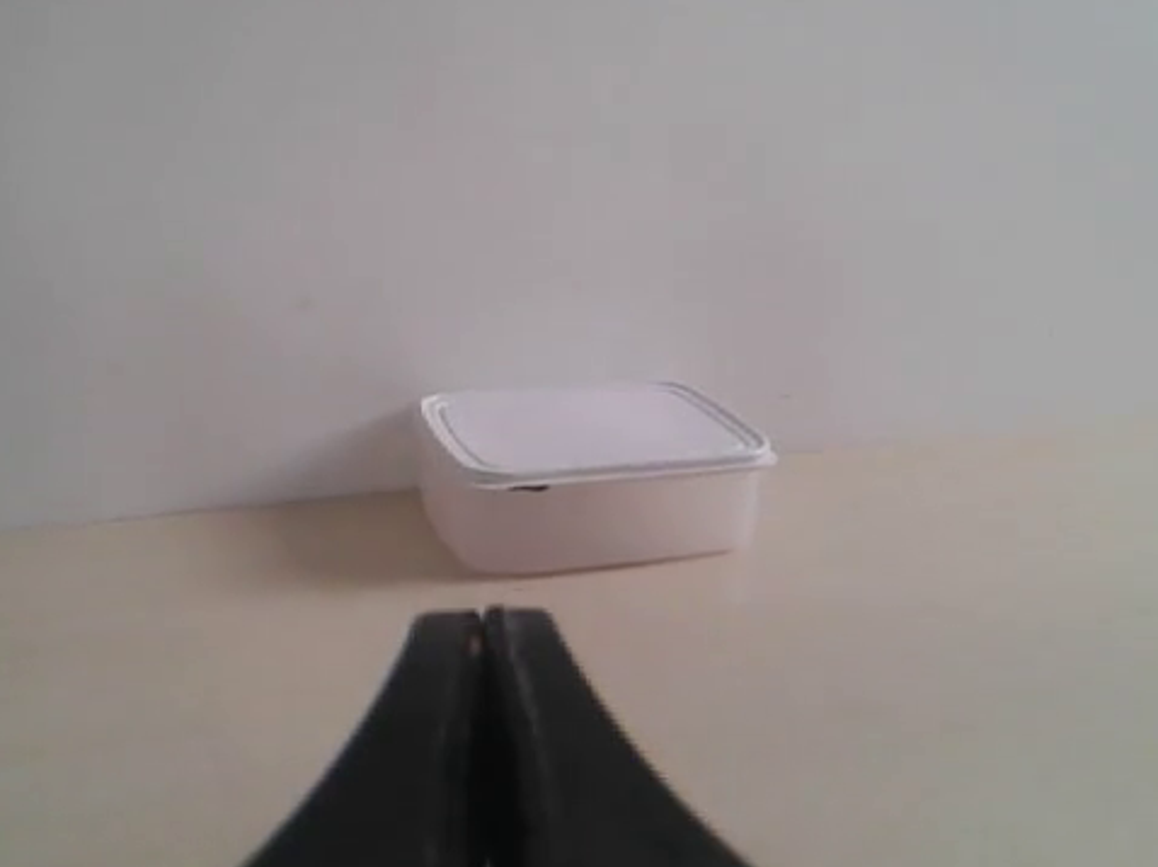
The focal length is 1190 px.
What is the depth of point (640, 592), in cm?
62.2
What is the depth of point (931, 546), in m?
0.686
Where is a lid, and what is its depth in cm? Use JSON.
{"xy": [606, 432], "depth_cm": 66.7}
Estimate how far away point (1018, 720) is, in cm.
52.5
